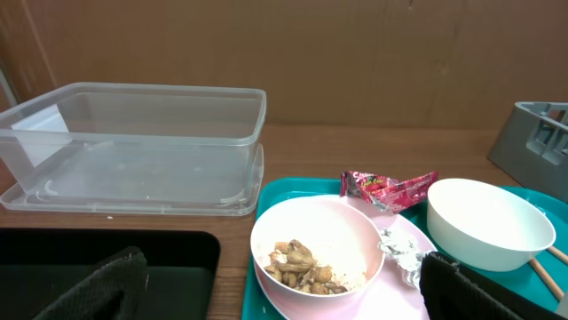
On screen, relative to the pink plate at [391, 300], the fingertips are higher.
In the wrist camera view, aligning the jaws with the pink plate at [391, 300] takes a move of 3.8 inches right and 6.1 inches down.
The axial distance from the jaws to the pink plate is 4.2 inches.
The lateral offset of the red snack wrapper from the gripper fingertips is 5.4 inches right.
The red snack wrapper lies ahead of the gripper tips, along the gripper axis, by 9.3 inches.
